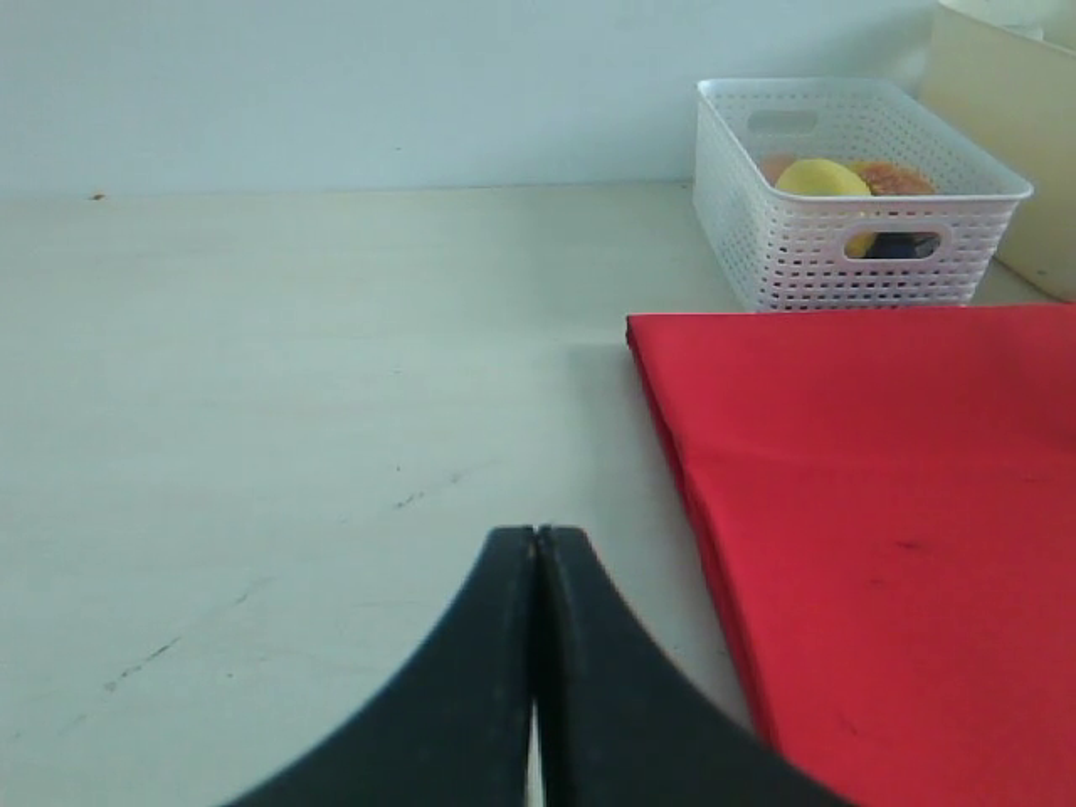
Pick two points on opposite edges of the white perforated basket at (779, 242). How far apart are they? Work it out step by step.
True size ≈ 22.4 cm
Opposite edges: (695, 195), (1028, 195)
Size in pixels = 1028 − 695 = 333 px
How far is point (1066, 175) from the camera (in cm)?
50.3
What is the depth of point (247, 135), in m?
0.629
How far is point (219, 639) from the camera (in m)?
0.318
